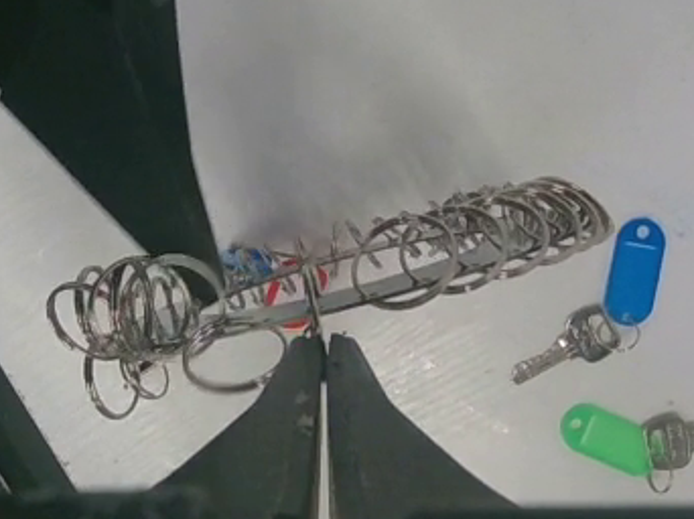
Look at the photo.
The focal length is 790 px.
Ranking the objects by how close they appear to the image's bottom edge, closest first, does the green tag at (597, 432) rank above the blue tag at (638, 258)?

yes

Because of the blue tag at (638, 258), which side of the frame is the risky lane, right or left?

right

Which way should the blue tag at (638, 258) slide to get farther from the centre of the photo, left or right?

right

